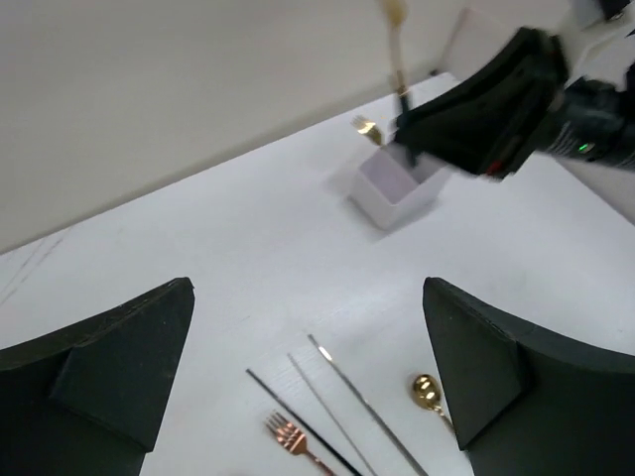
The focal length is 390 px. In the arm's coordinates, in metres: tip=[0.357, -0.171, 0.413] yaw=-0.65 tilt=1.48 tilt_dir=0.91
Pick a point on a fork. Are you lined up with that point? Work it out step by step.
Fork: at (285, 431)
Where the gripper would land if lowered vertically: (279, 433)
Offset right in the image ~ 0.007 m
Offset up in the image ~ 0.002 m
Image right, in the arm's axes = (cos(yaw), sin(yaw)) = (cos(-0.65), sin(-0.65)) = (0.796, -0.605)
Image up, in the arm's axes = (-sin(yaw), cos(yaw)) = (0.605, 0.796)
Move = offset right * image right + offset up * image up = 0.007 * (0.796, -0.605) + 0.002 * (0.605, 0.796) = (0.007, -0.003) m
Target = tip + move = (0.357, -0.171) + (0.007, -0.003) = (0.364, -0.174) m
Length of the move = sqrt(0.007**2 + (-0.003)**2) = 0.008 m
Lined up (within 0.02 m)? 0.008 < 0.02, so yes
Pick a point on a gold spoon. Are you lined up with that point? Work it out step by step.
Gold spoon: at (427, 391)
Where the gripper would land if lowered vertically: (279, 433)
Offset right in the image ~ 0.194 m
Offset up in the image ~ 0.053 m
Image right, in the arm's axes = (cos(yaw), sin(yaw)) = (cos(-0.65), sin(-0.65)) = (0.796, -0.605)
Image up, in the arm's axes = (-sin(yaw), cos(yaw)) = (0.605, 0.796)
Move = offset right * image right + offset up * image up = 0.194 * (0.796, -0.605) + 0.053 * (0.605, 0.796) = (0.186, -0.075) m
Target = tip + move = (0.357, -0.171) + (0.186, -0.075) = (0.543, -0.246) m
Length of the move = sqrt(0.186**2 + (-0.075)**2) = 0.201 m
Lined up (within 0.02 m)? 0.201 >= 0.02, so no
